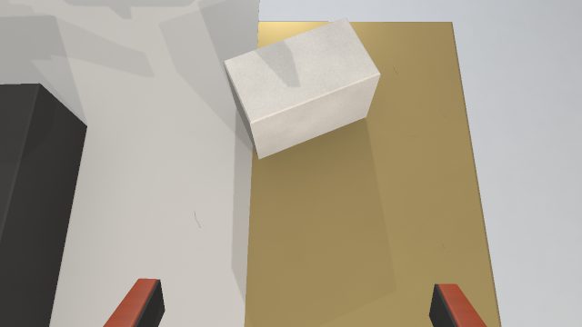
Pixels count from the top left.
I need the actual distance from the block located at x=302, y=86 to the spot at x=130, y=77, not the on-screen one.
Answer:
12.3 centimetres.
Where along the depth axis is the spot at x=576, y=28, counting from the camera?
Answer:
131.8 centimetres.
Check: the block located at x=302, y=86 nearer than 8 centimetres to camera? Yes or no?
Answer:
No.
